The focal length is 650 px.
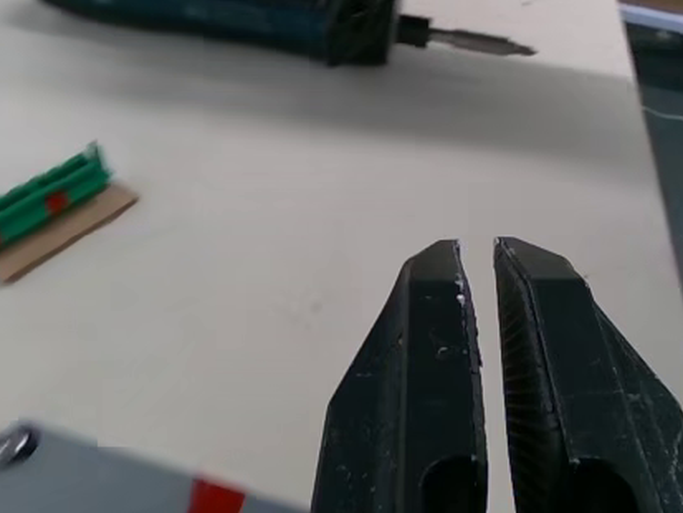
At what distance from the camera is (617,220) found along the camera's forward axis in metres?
0.251

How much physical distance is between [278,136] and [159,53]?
7.8cm

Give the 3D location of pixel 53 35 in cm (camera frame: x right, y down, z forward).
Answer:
(-13.0, -10.1, 30.3)

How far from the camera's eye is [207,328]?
20.9cm

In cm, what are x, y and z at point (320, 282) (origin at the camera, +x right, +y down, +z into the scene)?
(-0.7, 0.8, 22.2)

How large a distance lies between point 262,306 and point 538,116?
157 mm

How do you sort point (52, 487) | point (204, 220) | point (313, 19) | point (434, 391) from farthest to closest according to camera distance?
point (313, 19) → point (204, 220) → point (52, 487) → point (434, 391)

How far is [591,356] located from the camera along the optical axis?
0.217 feet

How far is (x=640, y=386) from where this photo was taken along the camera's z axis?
2.55 inches

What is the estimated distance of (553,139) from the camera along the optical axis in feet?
0.914

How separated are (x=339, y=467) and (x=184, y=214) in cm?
18.8

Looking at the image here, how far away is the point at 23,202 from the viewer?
21.5 centimetres

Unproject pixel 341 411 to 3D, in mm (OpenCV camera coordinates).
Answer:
(0, 16, 68)

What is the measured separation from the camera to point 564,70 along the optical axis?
1.028 ft

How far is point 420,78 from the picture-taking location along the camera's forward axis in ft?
0.976

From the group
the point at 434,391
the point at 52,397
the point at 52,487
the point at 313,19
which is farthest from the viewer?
the point at 313,19

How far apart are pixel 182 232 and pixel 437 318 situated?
6.83 inches

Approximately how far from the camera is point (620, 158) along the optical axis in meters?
0.275

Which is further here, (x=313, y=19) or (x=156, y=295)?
(x=313, y=19)

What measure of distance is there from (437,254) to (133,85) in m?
0.232

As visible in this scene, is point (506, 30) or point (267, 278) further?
point (506, 30)

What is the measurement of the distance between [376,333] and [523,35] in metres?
0.299

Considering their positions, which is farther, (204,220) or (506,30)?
(506,30)
